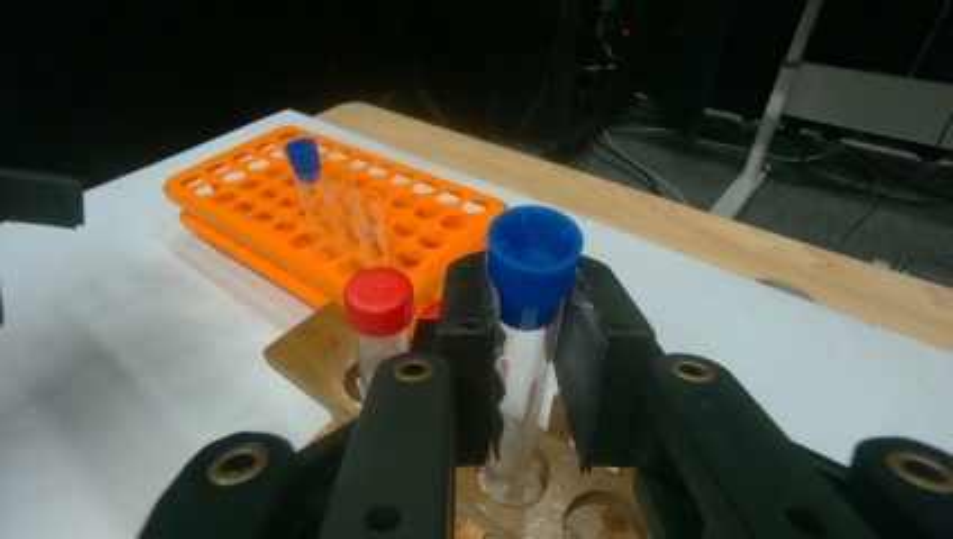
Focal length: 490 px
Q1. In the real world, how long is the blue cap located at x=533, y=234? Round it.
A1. 2 cm

